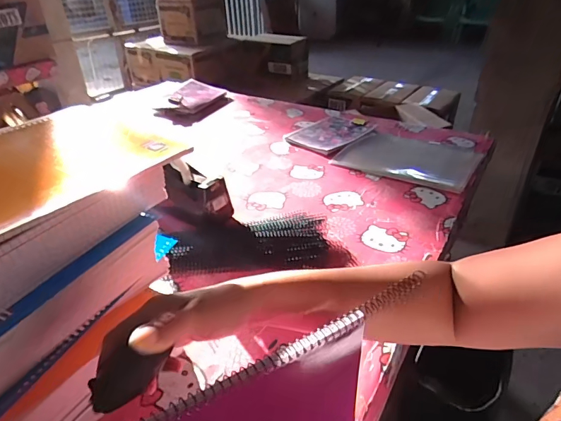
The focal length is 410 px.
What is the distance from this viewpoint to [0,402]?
30.3cm

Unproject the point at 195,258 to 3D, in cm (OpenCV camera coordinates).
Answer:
(-13.9, 7.8, 66.2)

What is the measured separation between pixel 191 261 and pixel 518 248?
1.546 feet

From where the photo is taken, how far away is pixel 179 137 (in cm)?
115.7

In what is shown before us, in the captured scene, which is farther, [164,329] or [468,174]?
[468,174]

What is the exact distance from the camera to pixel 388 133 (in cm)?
114.7

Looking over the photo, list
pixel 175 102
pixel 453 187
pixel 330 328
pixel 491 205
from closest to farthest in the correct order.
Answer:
pixel 330 328 < pixel 453 187 < pixel 175 102 < pixel 491 205

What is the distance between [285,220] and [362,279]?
36.5cm

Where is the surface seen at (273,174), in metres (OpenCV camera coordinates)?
(-0.018, -0.086, 0.960)

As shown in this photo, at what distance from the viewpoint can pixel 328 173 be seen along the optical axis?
94.7cm

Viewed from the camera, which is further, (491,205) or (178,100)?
(491,205)

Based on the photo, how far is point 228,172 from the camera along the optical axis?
0.955 m

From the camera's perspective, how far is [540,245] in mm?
331

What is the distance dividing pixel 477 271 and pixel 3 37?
2.192m

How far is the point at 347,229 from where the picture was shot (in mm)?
764

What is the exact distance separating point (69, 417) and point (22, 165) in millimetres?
263

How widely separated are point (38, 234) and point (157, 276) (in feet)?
0.627

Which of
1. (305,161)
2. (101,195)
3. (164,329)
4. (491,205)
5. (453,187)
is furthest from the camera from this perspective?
(491,205)

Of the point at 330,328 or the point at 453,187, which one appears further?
the point at 453,187

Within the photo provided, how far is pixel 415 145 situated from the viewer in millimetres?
1069

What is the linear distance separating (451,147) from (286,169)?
17.67 inches

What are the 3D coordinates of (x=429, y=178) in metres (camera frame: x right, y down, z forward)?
(0.335, -0.072, 0.912)

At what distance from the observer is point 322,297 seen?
13.71 inches
